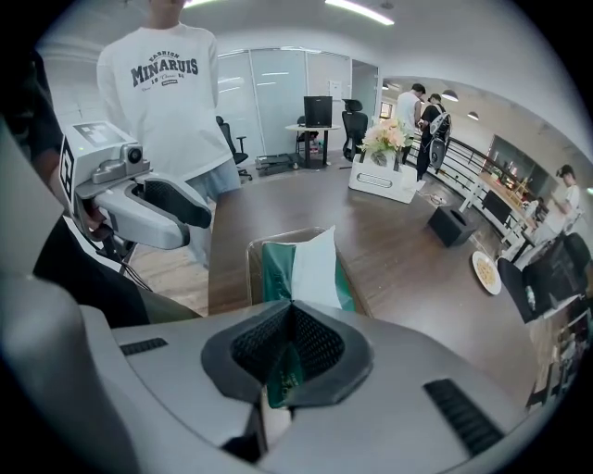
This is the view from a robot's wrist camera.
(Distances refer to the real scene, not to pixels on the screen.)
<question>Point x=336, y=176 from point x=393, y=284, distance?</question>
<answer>I get 0.498 m.</answer>
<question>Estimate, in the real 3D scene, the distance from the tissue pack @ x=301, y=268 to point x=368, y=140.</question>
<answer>It comes to 0.521 m.</answer>
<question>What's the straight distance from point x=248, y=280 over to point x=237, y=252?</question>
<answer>About 0.084 m.</answer>
